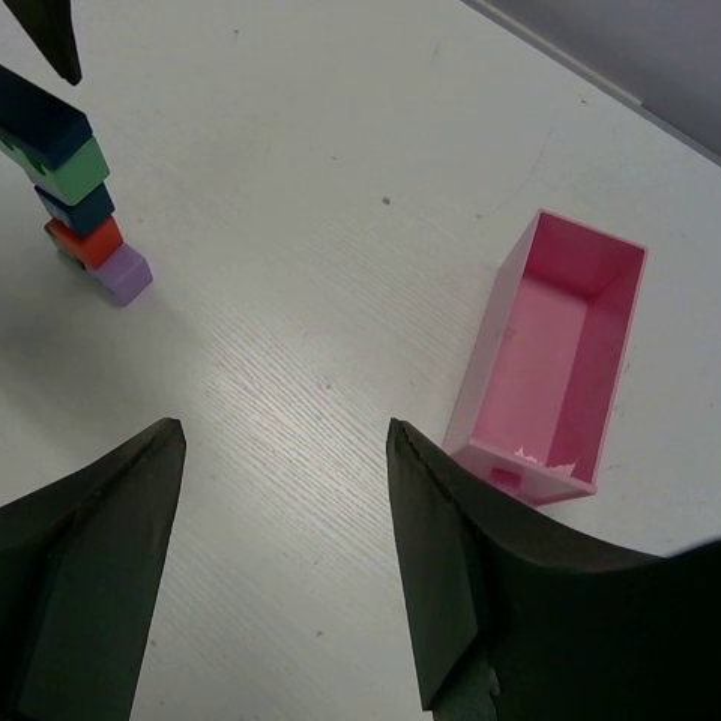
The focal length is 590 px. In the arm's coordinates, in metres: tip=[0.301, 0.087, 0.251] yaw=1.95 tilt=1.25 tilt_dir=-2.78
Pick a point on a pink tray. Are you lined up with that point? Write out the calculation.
Pink tray: at (530, 413)
Spot straight below the gripper: (277, 530)
Offset right in the picture ≈ 0.173 m
Offset up in the picture ≈ 0.080 m
Picture right, in the arm's axes = (cos(yaw), sin(yaw)) = (cos(1.95), sin(1.95)) = (-0.370, 0.929)
Picture up, in the arm's axes = (-sin(yaw), cos(yaw)) = (-0.929, -0.370)
Move = offset right × picture right + offset up × picture up = 0.173 × (-0.370, 0.929) + 0.080 × (-0.929, -0.370) = (-0.138, 0.131) m
Target = tip + move = (0.301, 0.087) + (-0.138, 0.131) = (0.163, 0.218) m
Length of the move = √((-0.138)² + 0.131²) = 0.190 m
Lined up (within 0.02 m)? 0.190 ≥ 0.02, so no
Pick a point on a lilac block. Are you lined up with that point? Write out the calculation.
Lilac block: at (123, 274)
Spot straight below the gripper: (277, 530)
Offset right in the picture ≈ -0.107 m
Offset up in the picture ≈ 0.161 m
Picture right, in the arm's axes = (cos(yaw), sin(yaw)) = (cos(1.95), sin(1.95)) = (-0.370, 0.929)
Picture up, in the arm's axes = (-sin(yaw), cos(yaw)) = (-0.929, -0.370)
Move = offset right × picture right + offset up × picture up = -0.107 × (-0.370, 0.929) + 0.161 × (-0.929, -0.370) = (-0.110, -0.159) m
Target = tip + move = (0.301, 0.087) + (-0.110, -0.159) = (0.191, -0.072) m
Length of the move = √((-0.110)² + (-0.159)²) = 0.193 m
Lined up (within 0.02 m)? 0.193 ≥ 0.02, so no
